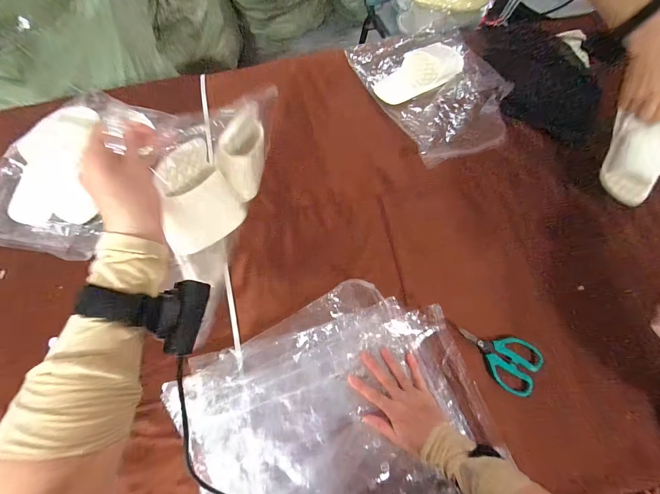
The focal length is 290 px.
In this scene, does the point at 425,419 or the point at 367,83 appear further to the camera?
the point at 367,83

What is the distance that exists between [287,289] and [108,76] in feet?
2.698

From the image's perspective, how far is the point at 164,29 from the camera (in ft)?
3.702

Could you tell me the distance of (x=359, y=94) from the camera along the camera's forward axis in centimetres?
64.8

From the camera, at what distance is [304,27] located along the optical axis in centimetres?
169.9

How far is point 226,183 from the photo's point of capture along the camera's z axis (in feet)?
1.205

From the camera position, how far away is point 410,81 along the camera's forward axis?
0.667 meters

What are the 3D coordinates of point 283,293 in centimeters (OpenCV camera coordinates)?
(-8.6, 8.6, 54.2)

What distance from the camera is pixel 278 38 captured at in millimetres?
1693

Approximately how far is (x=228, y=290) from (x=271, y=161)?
26.3cm

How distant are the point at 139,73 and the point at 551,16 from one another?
45.17 inches

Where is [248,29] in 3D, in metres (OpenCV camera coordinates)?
(-0.445, -1.194, 1.597)

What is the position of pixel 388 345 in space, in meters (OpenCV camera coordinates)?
(0.103, 0.172, 0.508)

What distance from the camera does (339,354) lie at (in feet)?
1.668

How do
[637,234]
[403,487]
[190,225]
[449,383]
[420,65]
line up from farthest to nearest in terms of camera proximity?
[420,65] > [637,234] > [449,383] > [403,487] > [190,225]

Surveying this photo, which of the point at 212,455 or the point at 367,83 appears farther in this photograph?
the point at 367,83

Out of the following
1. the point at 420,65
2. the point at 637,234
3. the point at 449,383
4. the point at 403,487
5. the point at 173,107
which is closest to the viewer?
the point at 403,487

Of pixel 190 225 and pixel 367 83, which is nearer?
pixel 190 225

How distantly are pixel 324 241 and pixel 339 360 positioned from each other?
0.699ft

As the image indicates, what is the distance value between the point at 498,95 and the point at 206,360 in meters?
0.747

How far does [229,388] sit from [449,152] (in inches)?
23.41

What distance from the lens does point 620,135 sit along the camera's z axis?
56.5cm

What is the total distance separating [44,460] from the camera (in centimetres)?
19.4
